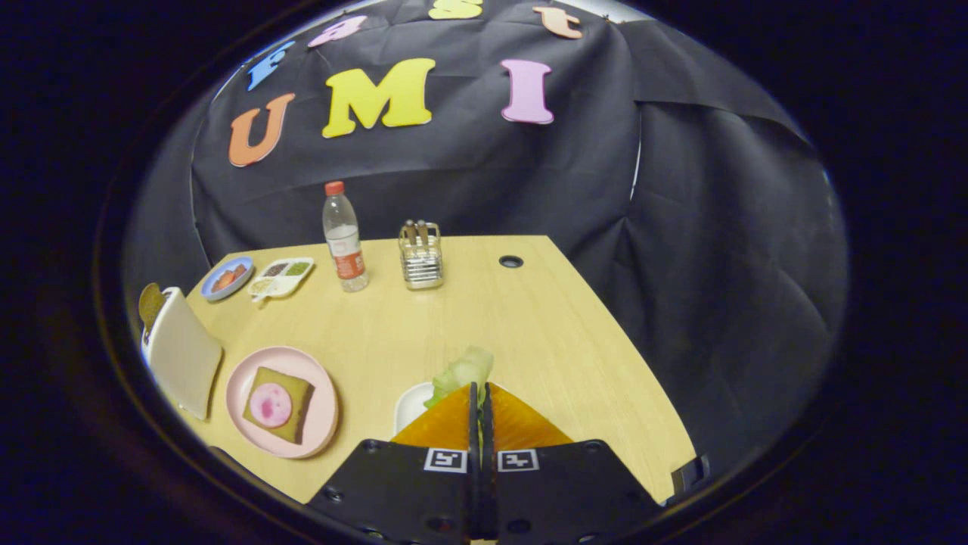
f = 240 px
How far does the bottle lie from the point of view of this shot (cm)?
36.6

Where along the depth axis is the white tray, counting from the camera (cm)?
23.6

Planning a pinch grasp on the rack: how wide is it (cm)?
7.5

Checking: how far is the pink plate from my camera right now (cm)?
17.9

Which is at less depth: the rack or the desk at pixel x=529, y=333?
desk

